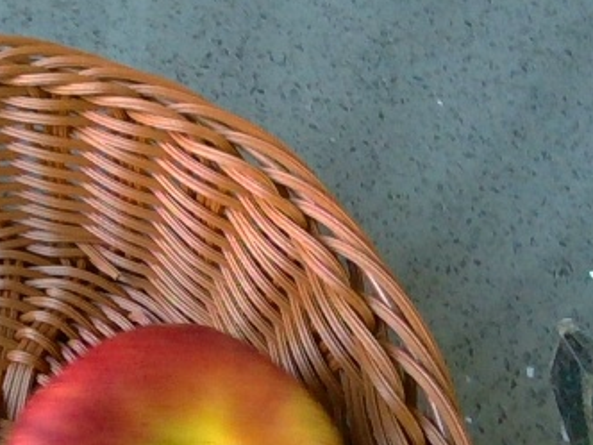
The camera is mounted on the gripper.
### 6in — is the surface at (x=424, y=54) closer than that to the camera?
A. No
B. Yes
A.

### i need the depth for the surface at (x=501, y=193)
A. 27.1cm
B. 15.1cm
A.

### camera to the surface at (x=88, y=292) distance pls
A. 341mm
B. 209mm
B.

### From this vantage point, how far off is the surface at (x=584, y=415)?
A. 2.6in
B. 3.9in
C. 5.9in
B.

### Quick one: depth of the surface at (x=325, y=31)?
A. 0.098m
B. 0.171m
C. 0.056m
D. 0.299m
D.

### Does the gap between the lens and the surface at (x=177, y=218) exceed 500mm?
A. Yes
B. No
B.

